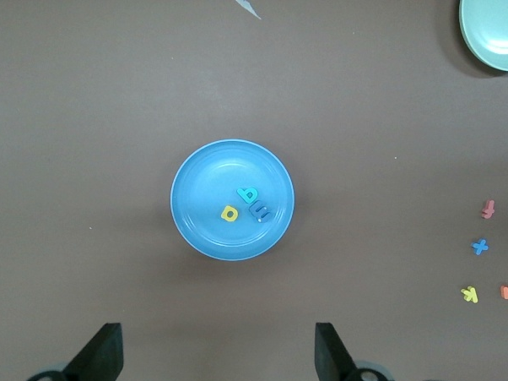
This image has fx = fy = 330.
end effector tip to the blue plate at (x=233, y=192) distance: 0.388 m
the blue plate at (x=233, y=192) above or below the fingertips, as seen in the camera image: above
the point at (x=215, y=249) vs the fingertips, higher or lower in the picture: higher
